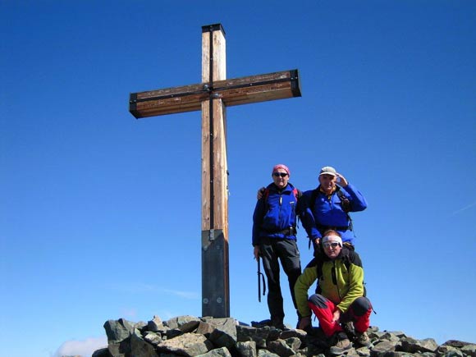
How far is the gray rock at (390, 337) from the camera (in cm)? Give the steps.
Edges: (380, 336), (399, 339)
Physical size ~ 28.1 cm
Size in pixels = sqrt((399 - 380)**2 + (339 - 336)**2) = 19 px
Focal length ~ 550 px
Distance from the camera = focal length * physical size / size in pixels = 550 * 28.1 / 19 = 813.4 cm
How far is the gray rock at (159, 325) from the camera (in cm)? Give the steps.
Edges: (153, 316), (166, 331)
Physical size ~ 27.5 cm
Size in pixels = sqrt((166 - 153)**2 + (331 - 316)**2) = 20 px
Distance from the camera = focal length * physical size / size in pixels = 550 * 27.5 / 20 = 756.2 cm
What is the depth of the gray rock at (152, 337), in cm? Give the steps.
Edges: (143, 338), (162, 338)
Physical size ~ 24.3 cm
Size in pixels = 162 - 143 = 19 px
Distance from the camera = focal length * physical size / size in pixels = 550 * 24.3 / 19 = 703.4 cm
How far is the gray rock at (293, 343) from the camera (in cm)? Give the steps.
Edges: (285, 338), (296, 351)
Physical size ~ 23.7 cm
Size in pixels = sqrt((296 - 285)**2 + (351 - 338)**2) = 17 px
Distance from the camera = focal length * physical size / size in pixels = 550 * 23.7 / 17 = 766.8 cm
